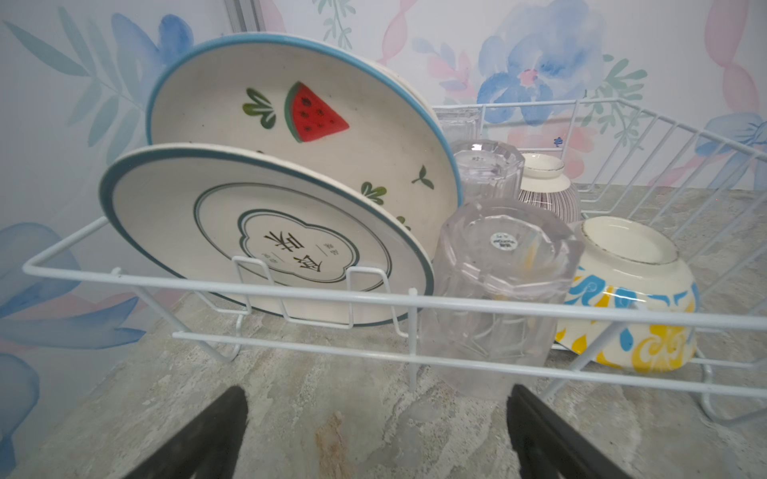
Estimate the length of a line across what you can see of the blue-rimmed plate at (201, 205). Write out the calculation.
Real size ≈ 14.2 cm
Edge pixels: (101, 205), (403, 225)
Size in the image = √((403 − 101)² + (225 − 205)²) = 303 px
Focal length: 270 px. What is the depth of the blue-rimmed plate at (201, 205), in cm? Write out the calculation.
Depth = focal length × real size / size in the image = 270 × 14.2 / 303 = 12.7 cm
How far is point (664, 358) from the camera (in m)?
0.168
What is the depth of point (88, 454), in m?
0.174
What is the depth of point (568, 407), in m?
0.181
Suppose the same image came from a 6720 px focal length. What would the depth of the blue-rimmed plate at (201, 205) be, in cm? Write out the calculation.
Depth = focal length × real size / size in the image = 6720 × 14.2 / 303 = 314.9 cm
